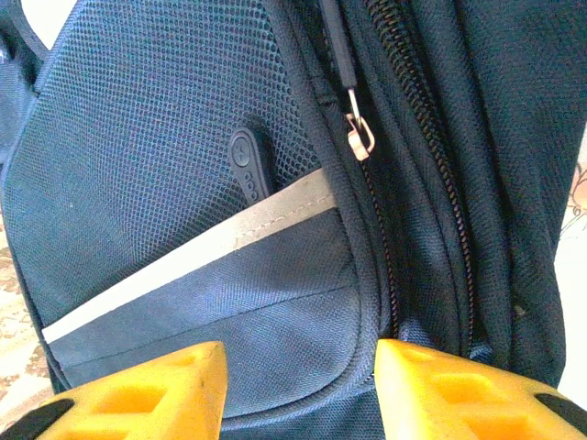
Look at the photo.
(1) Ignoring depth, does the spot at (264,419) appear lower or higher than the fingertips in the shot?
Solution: Lower
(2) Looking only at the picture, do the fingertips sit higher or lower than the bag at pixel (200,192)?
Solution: Lower
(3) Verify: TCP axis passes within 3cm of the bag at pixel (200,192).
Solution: No
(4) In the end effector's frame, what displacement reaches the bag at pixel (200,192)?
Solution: 3.2cm to the left, 3.1cm up, 3.8cm forward
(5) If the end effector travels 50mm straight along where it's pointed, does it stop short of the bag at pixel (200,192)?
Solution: No
